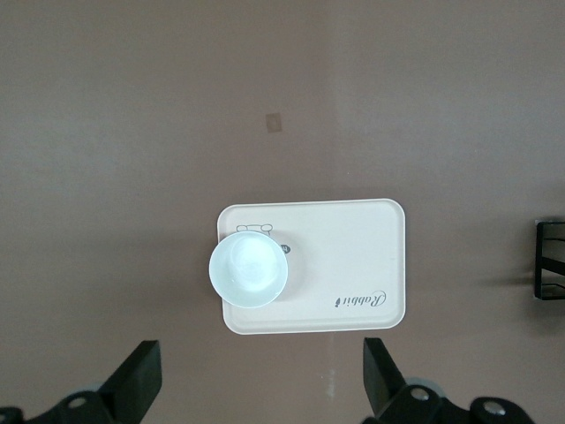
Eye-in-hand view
Q: Where along the depth axis is point (265, 253), counting from the camera, in cm?
A: It's 55.1 cm away.
Q: Could you estimate how far point (500, 305) is from the camera, in cm?
A: The camera is 57.7 cm from point (500, 305).
Q: Compute the depth of point (528, 283) in camera coordinates. (Unit: cm)
A: Close to 57.3 cm.
Q: Measure how far point (41, 316) and point (265, 253) are from each other. (Unit: cm)
A: They're about 40.6 cm apart.
Q: Guess how far point (229, 266) is from the lens. (Unit: cm)
A: That's 55.1 cm.
Q: Looking at this photo, what's the depth of point (350, 58), in cm?
A: Around 53.7 cm.
Q: What's the distance from my viewpoint to point (64, 261), in cm?
A: About 57.5 cm.
Q: How much is the distance from point (64, 261) to point (229, 266), in cm?
A: 28.4 cm or so.
